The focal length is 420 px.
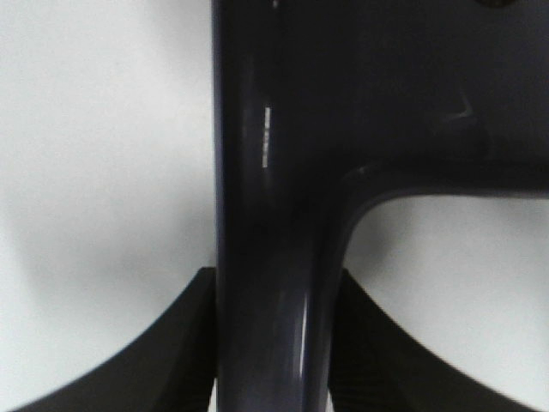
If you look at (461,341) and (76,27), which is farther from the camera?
(461,341)

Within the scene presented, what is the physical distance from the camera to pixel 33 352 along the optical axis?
13.1cm

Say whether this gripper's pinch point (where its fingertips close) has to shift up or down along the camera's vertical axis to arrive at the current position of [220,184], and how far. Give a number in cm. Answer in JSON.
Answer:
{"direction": "up", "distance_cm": 3.3}

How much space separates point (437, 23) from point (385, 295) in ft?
0.243

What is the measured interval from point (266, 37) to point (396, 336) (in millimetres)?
73

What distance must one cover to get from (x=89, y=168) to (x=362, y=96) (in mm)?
74

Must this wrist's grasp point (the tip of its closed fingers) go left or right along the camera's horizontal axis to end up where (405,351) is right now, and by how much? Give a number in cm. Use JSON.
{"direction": "right", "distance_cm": 2.4}

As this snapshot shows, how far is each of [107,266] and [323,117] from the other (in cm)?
7.4

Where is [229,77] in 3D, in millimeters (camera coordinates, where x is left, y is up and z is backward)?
(11, 27, -106)

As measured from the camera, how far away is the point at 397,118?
110mm

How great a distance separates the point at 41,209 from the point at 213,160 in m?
0.050

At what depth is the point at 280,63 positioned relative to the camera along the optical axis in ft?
0.343

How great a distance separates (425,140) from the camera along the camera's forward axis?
11.3 centimetres

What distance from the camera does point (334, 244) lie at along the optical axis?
0.116m

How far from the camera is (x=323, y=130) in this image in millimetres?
109

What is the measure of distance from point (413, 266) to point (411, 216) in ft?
0.047

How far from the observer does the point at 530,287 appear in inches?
4.67

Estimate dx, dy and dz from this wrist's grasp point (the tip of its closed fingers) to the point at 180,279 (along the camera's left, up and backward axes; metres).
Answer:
(0.027, 0.005, -0.002)

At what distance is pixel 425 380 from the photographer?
0.068 m

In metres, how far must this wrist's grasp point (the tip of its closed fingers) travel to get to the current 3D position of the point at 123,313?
0.045

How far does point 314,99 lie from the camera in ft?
0.351

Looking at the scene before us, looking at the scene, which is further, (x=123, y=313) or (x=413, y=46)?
(x=123, y=313)

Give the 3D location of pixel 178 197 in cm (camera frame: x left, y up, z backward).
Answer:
(2.6, -0.3, -11.6)

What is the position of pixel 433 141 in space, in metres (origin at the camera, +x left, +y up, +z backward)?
(-0.043, 0.012, -0.113)
